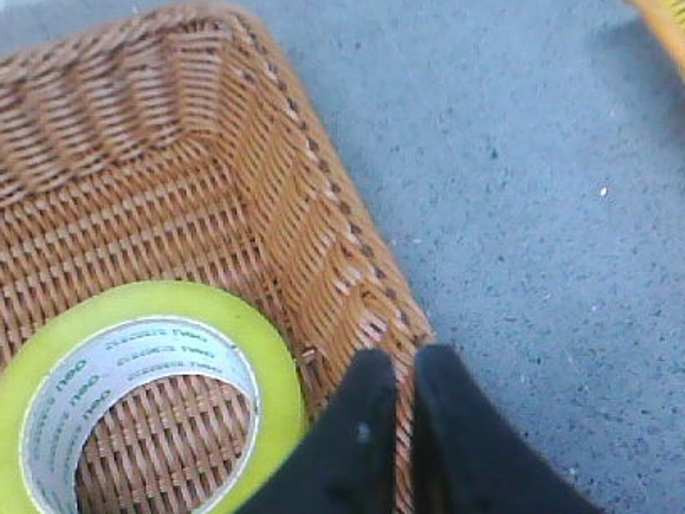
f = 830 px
> In terms of distance to the camera, which is greater: pixel (664, 167) or pixel (435, 489)?
The farther one is pixel (664, 167).
> Nearer to camera: pixel (551, 274), or pixel (361, 222)?
I'd say pixel (361, 222).
> How far off is pixel (271, 390) from whoever took this picture (cm)?
Its depth is about 29.4 centimetres.
> Pixel (608, 281) — depth (cm)?
It's about 38.1 centimetres away.
> what depth is pixel (27, 318) at
I need it in cm.
Approximately 37.0 centimetres.
